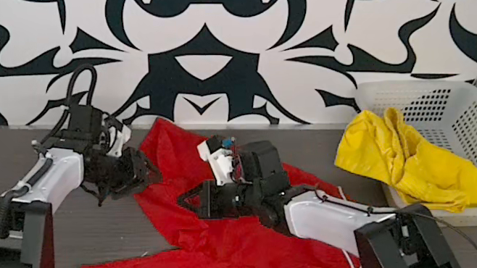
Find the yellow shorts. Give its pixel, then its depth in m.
(378, 144), 1.040 m
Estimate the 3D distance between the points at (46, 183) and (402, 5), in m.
0.771
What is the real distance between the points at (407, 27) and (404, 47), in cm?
5.3
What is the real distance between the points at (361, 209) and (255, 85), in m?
0.580
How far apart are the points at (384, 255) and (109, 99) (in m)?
0.783
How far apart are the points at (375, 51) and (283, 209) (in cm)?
53.7
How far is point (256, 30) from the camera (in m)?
1.104
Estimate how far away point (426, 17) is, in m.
1.084
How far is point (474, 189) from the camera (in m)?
1.065
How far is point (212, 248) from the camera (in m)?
1.010
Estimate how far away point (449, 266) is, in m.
0.621
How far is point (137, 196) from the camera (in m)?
1.089
